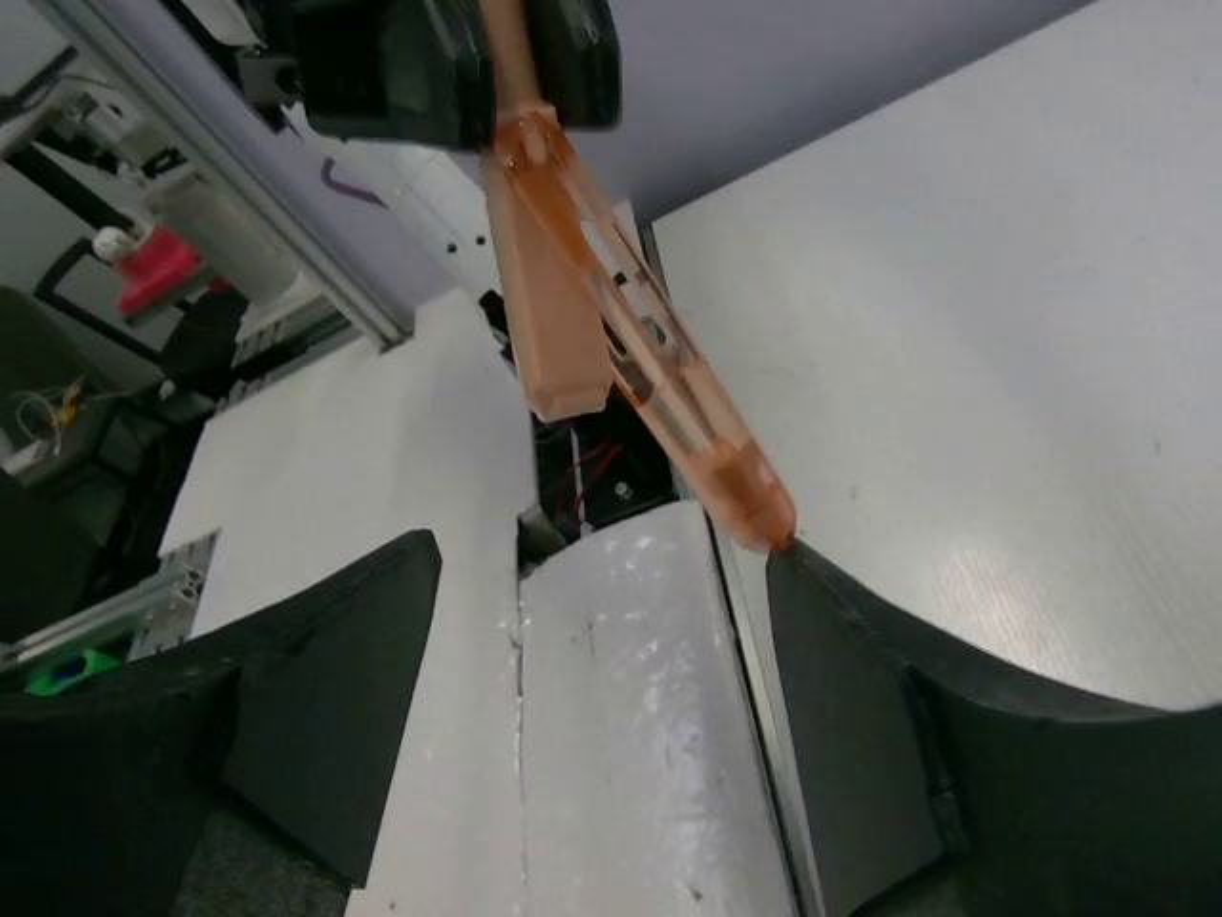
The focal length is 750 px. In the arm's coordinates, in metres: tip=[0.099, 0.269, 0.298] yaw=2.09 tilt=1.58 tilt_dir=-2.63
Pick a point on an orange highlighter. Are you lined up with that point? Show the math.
Orange highlighter: at (541, 186)
Where the gripper would land if it went straight down: (890, 860)
Error right in the image ≈ 0.024 m, after correcting for the viewing angle (in raw pixels, the point is left of the landing spot)
Error up in the image ≈ 0.021 m
Image right, in the arm's axes = (cos(yaw), sin(yaw)) = (cos(2.09), sin(2.09)) = (-0.496, 0.868)
Image up, in the arm's axes = (-sin(yaw), cos(yaw)) = (-0.868, -0.496)
Move = error right × image right + error up × image up = 0.024 × (-0.496, 0.868) + 0.021 × (-0.868, -0.496) = (-0.030, 0.010) m
Target = tip + move = (0.099, 0.269) + (-0.030, 0.010) = (0.069, 0.279) m
Distance to move = √((-0.030)² + 0.010²) = 0.032 m
Lined up (within 0.02 m)? 0.032 ≥ 0.02, so no
